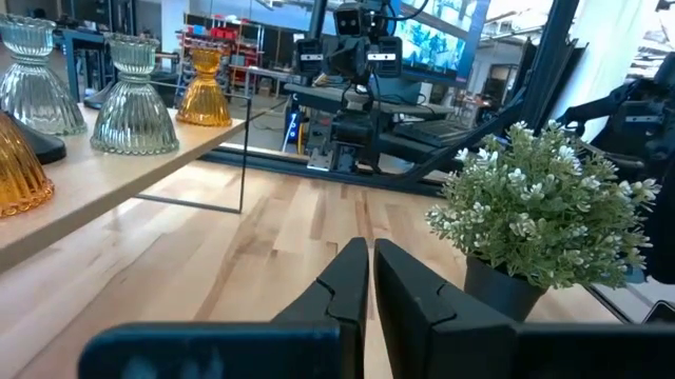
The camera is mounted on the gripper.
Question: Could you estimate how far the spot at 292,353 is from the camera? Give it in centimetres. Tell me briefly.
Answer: Looks like 3.6 cm.

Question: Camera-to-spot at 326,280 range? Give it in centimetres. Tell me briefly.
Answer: The spot at 326,280 sits about 7.6 cm away.

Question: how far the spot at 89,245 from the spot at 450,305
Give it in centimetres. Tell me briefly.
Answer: Somewhere around 35.1 cm.

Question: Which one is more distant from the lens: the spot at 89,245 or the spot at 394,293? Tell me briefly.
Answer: The spot at 89,245 lies farther out.

